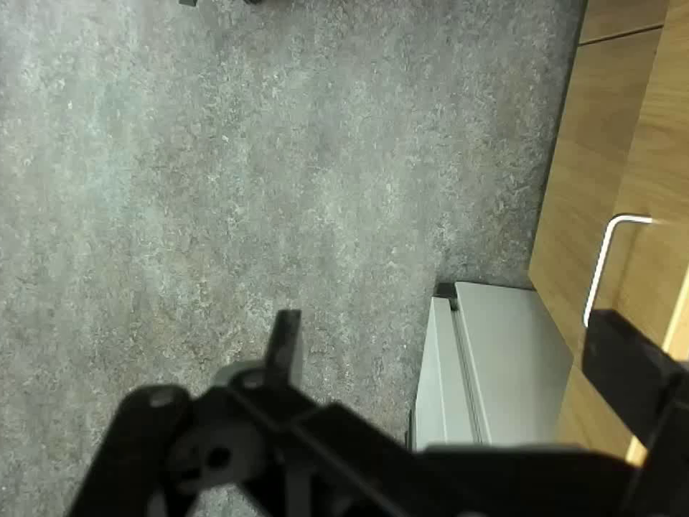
Prompt: closer to camera: pixel (639,226) or pixel (572,392)?
Response: pixel (639,226)

Prompt: At what distance from the camera does pixel (343,294) appear?
Response: 134 cm

Prompt: What depth does the camera see pixel (104,151) at?
Response: 130 cm

Prompt: i need the depth for pixel (117,92)
Response: 124 cm

Prompt: Check whether the distance from the camera to pixel (100,170) exceeds 200 cm. (Y/N)
Response: N

Prompt: What's the depth of pixel (169,310) in this frame?
Response: 143 cm

Prompt: How far do you reckon pixel (343,294) is from pixel (117,92)?
Response: 73 cm

Prompt: Length of the straight line joining pixel (100,170) and pixel (572,392)?
Response: 120 cm

